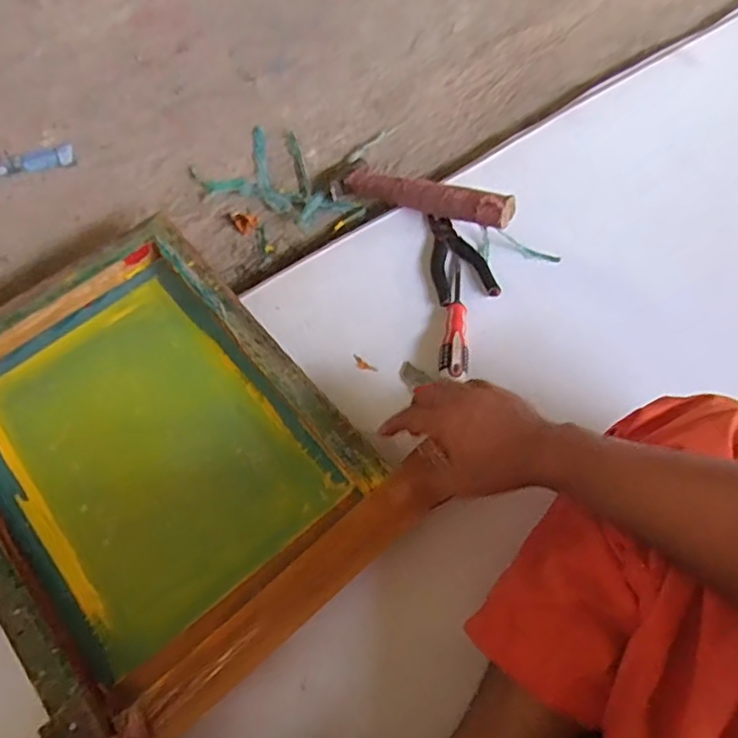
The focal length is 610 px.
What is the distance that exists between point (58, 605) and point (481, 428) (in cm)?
44.2

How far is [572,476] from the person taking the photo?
47.1cm

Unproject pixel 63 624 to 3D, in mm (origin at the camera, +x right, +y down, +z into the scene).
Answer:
(-289, 242, 580)

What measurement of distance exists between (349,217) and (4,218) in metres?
0.45

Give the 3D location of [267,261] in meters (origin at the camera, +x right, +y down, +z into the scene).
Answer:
(-0.131, -0.140, 0.795)

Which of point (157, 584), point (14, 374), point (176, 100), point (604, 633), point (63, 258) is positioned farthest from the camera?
point (176, 100)

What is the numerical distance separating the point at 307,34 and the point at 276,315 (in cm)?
53.8

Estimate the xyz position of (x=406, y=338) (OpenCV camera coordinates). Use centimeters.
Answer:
(4.4, -3.5, 70.8)

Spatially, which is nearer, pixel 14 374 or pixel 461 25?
pixel 14 374

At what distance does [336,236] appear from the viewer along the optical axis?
0.80 m

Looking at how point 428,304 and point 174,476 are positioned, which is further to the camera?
point 428,304

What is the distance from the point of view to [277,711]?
541mm

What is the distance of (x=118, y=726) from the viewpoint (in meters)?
0.50

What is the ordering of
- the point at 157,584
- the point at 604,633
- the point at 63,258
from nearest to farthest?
the point at 604,633 → the point at 157,584 → the point at 63,258

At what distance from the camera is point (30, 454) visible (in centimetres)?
64.0

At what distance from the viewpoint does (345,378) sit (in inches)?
27.13

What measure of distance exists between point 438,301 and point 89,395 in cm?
40.5

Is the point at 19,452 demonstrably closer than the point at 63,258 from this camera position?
Yes

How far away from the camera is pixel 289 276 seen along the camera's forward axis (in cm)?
74.9

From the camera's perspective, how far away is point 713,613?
42.0cm

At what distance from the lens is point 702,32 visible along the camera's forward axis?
0.97 metres

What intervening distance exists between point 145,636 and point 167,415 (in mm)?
218

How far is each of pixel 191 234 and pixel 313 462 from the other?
367 millimetres
